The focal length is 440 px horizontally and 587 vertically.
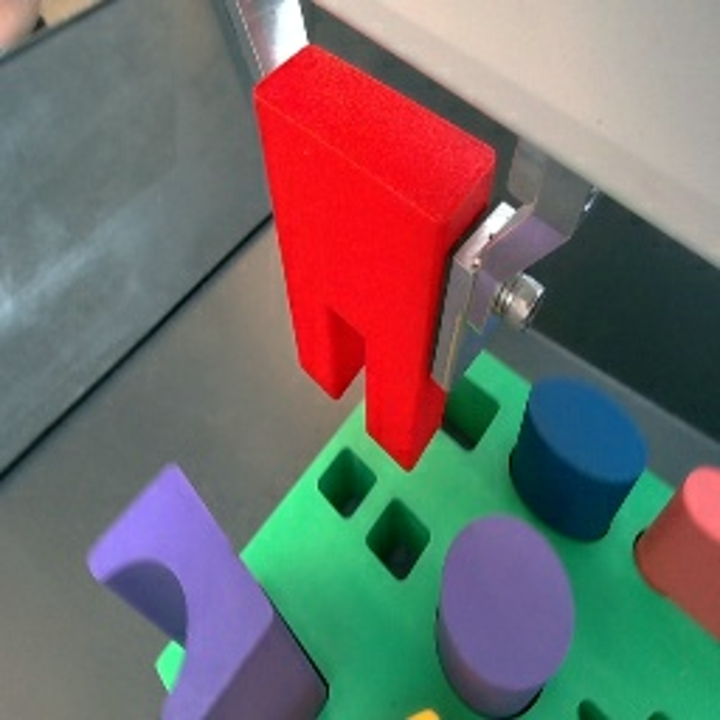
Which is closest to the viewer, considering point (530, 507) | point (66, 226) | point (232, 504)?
point (530, 507)

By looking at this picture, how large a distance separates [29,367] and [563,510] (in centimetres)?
39.7

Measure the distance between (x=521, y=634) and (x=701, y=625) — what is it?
105mm

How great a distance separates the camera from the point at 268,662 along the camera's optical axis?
0.445ft

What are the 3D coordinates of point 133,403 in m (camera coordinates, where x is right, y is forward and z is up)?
(-0.183, 0.366, -0.028)

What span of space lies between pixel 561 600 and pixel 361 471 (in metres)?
0.13

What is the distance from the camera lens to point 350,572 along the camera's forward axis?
0.23 metres

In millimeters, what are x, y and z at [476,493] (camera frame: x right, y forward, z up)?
(69, 243, -56)

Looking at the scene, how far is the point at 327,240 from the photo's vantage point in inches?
5.31

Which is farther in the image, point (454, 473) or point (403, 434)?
point (454, 473)

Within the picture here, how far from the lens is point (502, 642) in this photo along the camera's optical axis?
163 millimetres

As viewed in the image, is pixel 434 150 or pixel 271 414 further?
pixel 271 414

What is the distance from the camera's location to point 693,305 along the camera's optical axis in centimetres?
26.7

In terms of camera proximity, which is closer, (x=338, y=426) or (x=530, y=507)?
(x=530, y=507)

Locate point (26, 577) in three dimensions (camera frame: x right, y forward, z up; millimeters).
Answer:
(-227, 303, -114)

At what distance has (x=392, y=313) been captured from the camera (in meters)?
0.13

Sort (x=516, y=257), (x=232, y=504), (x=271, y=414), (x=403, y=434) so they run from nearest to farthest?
(x=516, y=257)
(x=403, y=434)
(x=232, y=504)
(x=271, y=414)

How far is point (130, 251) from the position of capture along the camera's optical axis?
1.305 feet

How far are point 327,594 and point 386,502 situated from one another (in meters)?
0.05

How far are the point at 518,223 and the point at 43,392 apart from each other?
391 mm

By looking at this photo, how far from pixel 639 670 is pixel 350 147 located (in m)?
0.21

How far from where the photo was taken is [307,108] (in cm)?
11.7

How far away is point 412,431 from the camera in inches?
6.53
